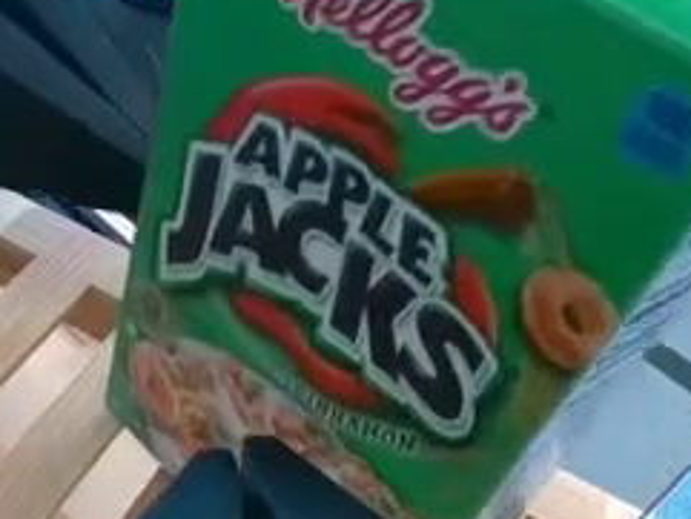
Query: Could you tell me how far apart the spot at pixel (90, 156) and the spot at pixel (678, 265) really are (inches)? Roughly is fine.
Result: Roughly 4 inches.
Query: Tell me which of the spot at pixel (184, 153) and the spot at pixel (90, 156) sits nearer to the lens.
Result: The spot at pixel (184, 153).
Query: How far does the camera sit from the spot at pixel (75, 199) (inches)? Roughly is fine.
Result: Roughly 6 inches.
Query: How far is the spot at pixel (259, 141) from where the picture was taken (inches)? Roughly is fine.
Result: Roughly 5 inches.
Query: what depth is the spot at pixel (428, 141) at
Measure in inches. Roughly is fine.
Result: Roughly 4 inches.
Query: Can you tell how far the spot at pixel (678, 265) is from the camera (inches)? Roughly is fine.
Result: Roughly 4 inches.
Query: Give me the depth of the spot at pixel (566, 268). Measure in inches. Roughly is fine.
Result: Roughly 4 inches.
